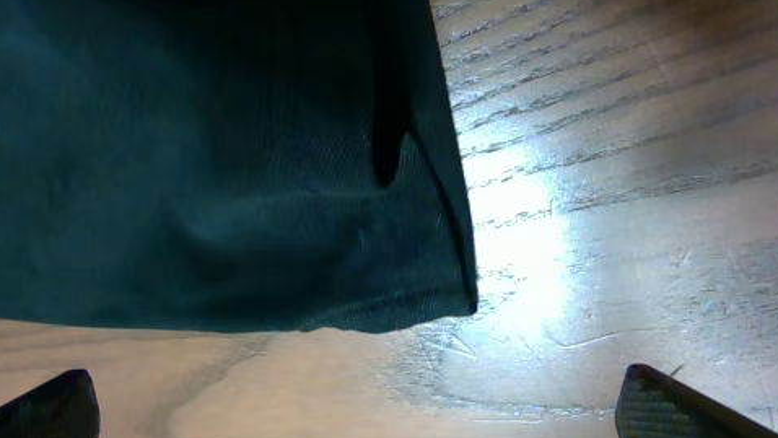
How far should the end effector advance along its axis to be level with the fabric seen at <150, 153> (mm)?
About 72 millimeters along the axis.
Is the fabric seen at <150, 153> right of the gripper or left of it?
My answer: left.
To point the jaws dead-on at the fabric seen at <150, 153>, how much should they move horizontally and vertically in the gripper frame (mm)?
Move 58 millimeters to the left and 25 millimeters up.
